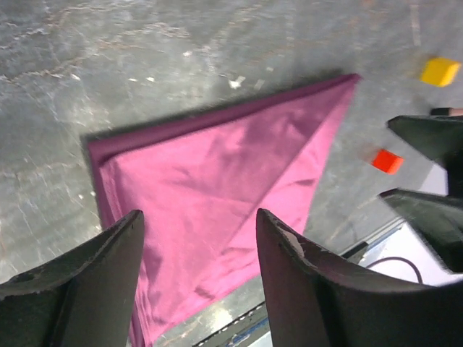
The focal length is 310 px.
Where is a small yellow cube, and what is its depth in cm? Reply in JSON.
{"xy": [441, 69], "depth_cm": 36.6}
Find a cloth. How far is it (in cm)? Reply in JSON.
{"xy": [200, 169], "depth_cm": 22.7}
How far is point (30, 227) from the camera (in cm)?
17.9
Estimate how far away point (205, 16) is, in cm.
17.4
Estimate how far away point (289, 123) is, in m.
0.257
